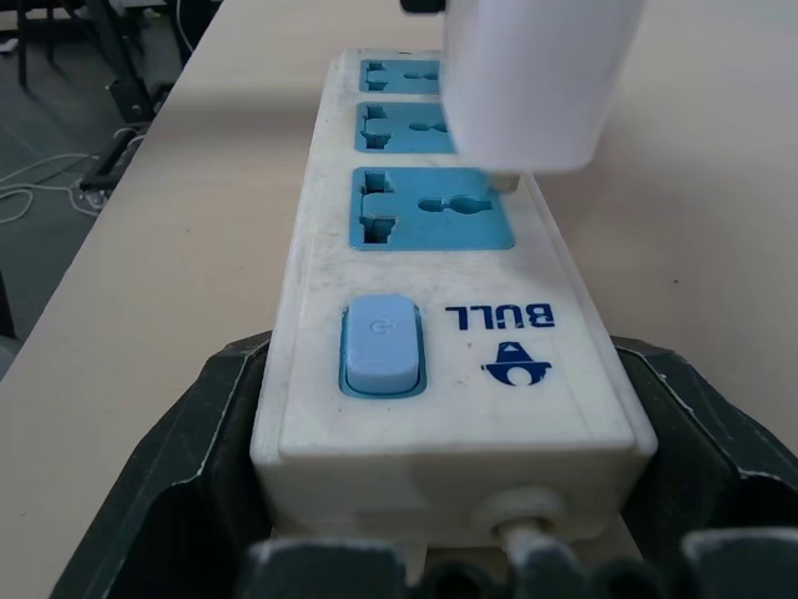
The location of the switch at column 380, row 340: how do I move the power strip at column 447, row 396 there, using the camera's left/right, up/down and forward/back?
0.4 inches left / 0.3 inches up / 0.1 inches forward
Is the width of the switch shorter than 0.8 inches?
Yes
